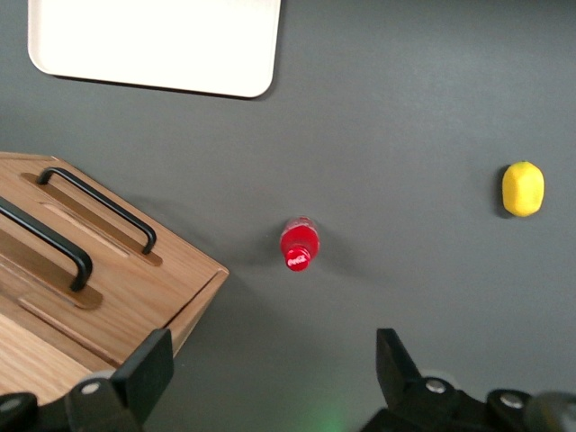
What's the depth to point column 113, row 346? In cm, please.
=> 27.3cm
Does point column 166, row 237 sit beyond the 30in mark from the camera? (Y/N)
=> N
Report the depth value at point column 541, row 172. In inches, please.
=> 21.4in
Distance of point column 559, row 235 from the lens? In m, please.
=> 0.556m
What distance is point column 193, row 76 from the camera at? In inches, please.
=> 21.0in
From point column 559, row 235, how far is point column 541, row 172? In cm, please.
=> 10.9cm
